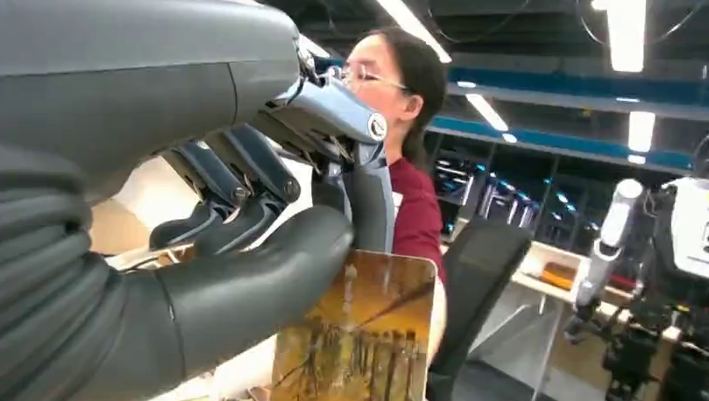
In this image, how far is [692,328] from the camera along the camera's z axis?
4.887 ft

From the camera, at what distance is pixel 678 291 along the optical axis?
153.9cm

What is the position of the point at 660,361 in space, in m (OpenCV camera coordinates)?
(1.243, 0.655, 1.553)

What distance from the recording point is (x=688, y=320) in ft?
4.942

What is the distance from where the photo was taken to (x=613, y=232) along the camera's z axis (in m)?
1.660

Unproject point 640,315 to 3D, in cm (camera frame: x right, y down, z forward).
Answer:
(118.4, 47.8, 158.1)

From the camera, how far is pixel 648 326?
1.560 meters

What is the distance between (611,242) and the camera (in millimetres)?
1658

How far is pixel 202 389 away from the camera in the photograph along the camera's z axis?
1.238 ft

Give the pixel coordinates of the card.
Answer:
(360,339)

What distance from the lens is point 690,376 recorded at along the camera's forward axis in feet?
4.862
